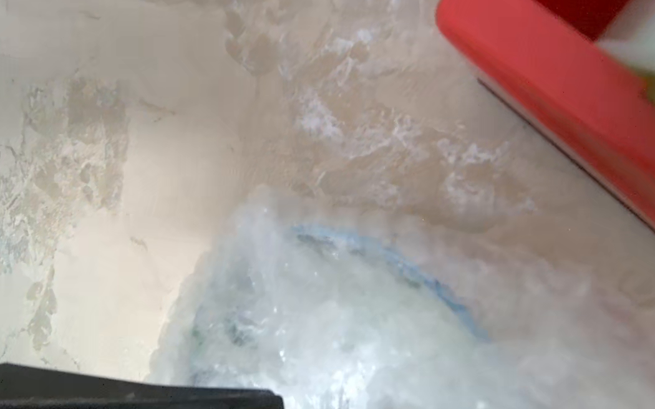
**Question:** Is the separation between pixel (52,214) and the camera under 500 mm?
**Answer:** yes

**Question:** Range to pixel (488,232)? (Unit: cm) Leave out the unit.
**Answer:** 16.2

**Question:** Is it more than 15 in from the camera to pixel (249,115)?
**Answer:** no

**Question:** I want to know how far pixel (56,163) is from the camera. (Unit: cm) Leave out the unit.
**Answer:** 30.4

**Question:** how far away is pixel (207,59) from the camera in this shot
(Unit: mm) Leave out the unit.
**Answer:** 227

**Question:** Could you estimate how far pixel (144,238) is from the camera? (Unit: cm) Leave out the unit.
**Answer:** 25.7

